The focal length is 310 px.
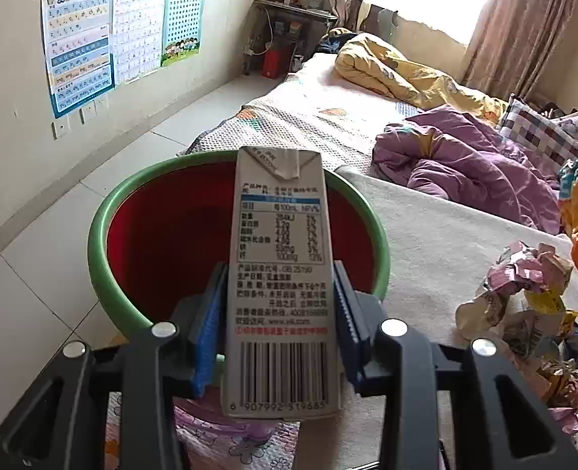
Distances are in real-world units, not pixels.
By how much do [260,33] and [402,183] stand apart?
2.238 meters

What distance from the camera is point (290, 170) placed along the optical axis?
12.5 cm

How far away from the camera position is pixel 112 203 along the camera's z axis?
21.8 centimetres

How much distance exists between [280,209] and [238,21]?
257.6 centimetres

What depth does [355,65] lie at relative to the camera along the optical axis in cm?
154.9

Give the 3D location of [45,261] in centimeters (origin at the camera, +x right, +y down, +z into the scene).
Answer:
(-101.4, 15.2, 100.5)

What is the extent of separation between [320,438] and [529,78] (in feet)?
10.163

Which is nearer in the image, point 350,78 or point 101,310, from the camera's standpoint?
point 101,310

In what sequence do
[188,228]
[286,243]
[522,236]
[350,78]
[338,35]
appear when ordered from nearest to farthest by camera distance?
[286,243]
[188,228]
[522,236]
[350,78]
[338,35]

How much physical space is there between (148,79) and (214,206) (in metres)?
1.588

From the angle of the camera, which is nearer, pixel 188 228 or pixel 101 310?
pixel 188 228

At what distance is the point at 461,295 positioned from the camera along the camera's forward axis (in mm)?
314

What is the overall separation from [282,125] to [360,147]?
1.023 feet

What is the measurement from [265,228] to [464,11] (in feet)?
9.810

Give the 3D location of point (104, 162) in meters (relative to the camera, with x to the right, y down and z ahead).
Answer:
(-1.010, -0.369, 1.449)

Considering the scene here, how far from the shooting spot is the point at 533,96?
195.4cm

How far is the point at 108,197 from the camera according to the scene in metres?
0.221

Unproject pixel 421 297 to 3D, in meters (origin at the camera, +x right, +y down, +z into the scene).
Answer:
(0.139, 0.069, 0.302)

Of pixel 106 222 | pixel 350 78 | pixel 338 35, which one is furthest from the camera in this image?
pixel 338 35

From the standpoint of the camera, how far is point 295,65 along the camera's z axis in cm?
250.5

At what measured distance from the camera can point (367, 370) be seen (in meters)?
0.071

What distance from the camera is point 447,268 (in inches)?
13.25

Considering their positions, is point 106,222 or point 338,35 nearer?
point 106,222
